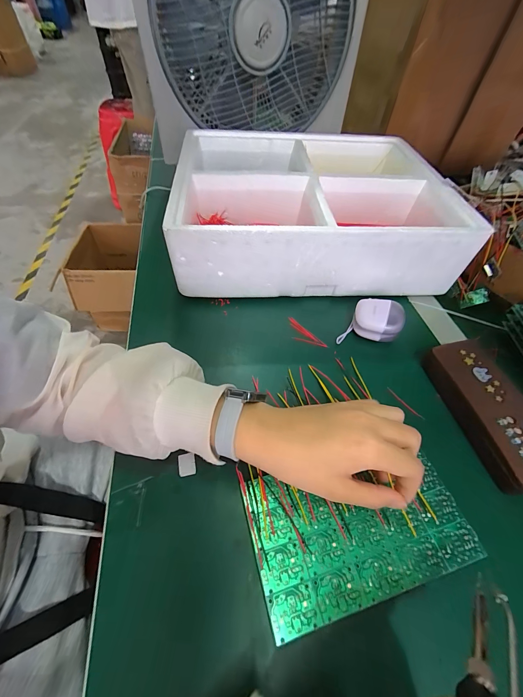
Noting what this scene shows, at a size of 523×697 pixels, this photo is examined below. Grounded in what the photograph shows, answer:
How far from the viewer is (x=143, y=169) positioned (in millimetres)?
1092

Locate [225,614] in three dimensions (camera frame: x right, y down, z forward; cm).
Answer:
(-2.8, 20.4, 21.2)

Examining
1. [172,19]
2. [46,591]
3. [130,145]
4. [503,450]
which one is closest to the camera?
[503,450]

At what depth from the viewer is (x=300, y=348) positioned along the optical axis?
371 mm

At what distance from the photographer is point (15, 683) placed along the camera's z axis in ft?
0.81

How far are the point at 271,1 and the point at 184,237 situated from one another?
44.4 cm

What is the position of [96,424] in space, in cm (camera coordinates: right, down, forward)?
(-13.7, 6.3, 23.0)

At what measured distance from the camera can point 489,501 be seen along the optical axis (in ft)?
0.92

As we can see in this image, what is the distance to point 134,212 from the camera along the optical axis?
1.20 meters

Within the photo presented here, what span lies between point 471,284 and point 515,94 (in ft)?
1.76

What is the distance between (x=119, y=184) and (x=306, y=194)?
1.07m

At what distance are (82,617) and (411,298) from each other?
560mm

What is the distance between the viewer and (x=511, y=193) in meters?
0.39

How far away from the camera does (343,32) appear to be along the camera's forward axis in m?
0.47

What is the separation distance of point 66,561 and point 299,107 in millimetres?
791

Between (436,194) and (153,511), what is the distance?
0.54 metres

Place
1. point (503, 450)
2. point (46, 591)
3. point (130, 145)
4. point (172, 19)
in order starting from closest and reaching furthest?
point (503, 450), point (46, 591), point (172, 19), point (130, 145)

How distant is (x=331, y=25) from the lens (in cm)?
48.3

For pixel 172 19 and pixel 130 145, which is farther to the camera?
pixel 130 145

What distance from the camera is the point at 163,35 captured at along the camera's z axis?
0.44m

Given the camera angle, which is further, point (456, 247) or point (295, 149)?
point (295, 149)

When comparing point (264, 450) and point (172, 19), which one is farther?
point (172, 19)

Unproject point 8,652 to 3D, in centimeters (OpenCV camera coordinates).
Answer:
(-22.6, 27.2, 24.8)
